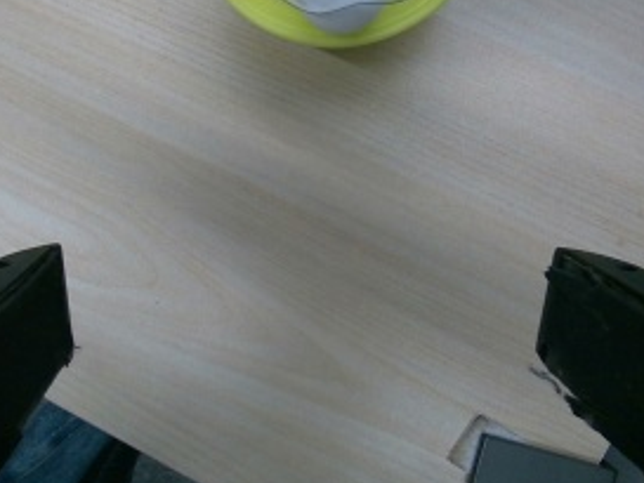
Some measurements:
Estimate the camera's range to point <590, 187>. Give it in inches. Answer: 7 in
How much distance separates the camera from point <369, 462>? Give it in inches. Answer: 7 in
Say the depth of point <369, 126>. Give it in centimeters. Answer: 18 cm
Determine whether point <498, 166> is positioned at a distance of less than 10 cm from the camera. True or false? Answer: false
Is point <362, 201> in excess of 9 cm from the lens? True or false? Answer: true
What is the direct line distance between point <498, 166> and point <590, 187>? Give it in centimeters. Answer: 3 cm
